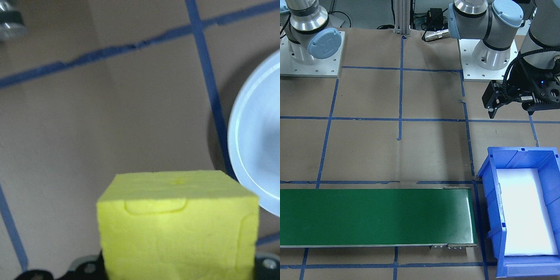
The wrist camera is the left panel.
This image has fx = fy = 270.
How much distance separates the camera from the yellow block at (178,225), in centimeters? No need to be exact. approximately 10 centimeters
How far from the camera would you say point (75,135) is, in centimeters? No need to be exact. approximately 28 centimeters
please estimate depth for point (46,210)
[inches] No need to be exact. approximately 12 inches
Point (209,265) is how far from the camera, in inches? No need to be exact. approximately 4 inches
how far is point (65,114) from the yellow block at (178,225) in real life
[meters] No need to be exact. approximately 0.21 meters
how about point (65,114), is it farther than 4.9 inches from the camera yep
